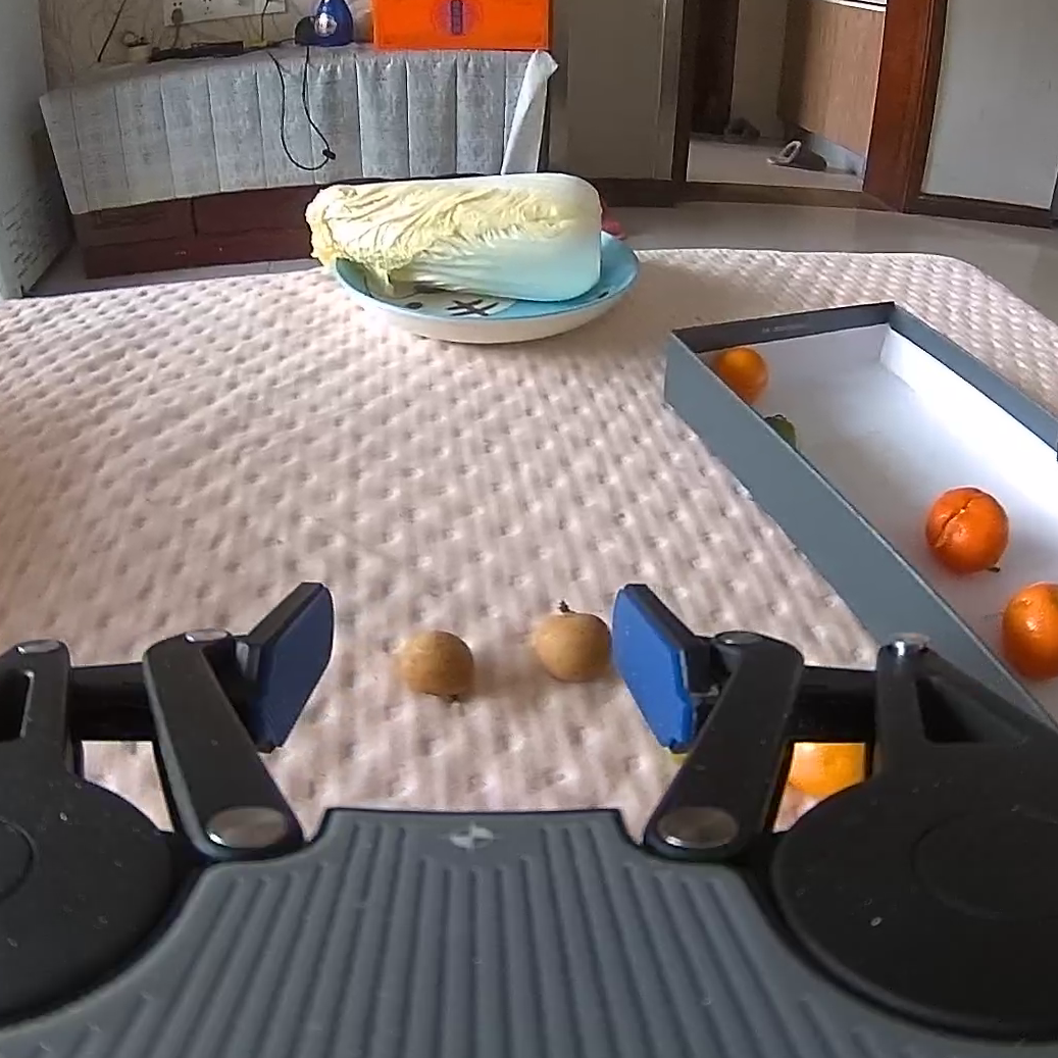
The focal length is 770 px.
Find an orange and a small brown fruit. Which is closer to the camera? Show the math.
Orange: at (966, 525), depth ~ 27.1 cm
Small brown fruit: at (434, 664), depth ~ 24.1 cm
Comparison: 24.1 < 27.1
Closer: small brown fruit
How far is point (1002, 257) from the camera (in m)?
2.12
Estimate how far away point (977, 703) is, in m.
0.07
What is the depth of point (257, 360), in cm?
44.8
